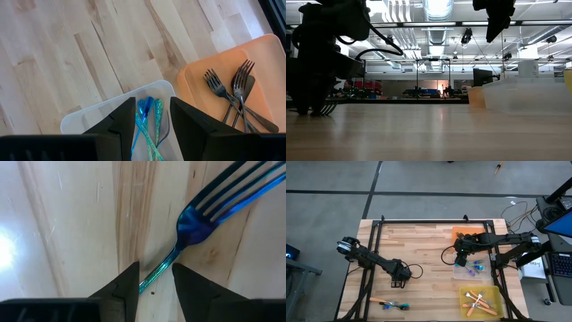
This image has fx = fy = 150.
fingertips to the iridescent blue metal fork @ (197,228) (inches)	1.6
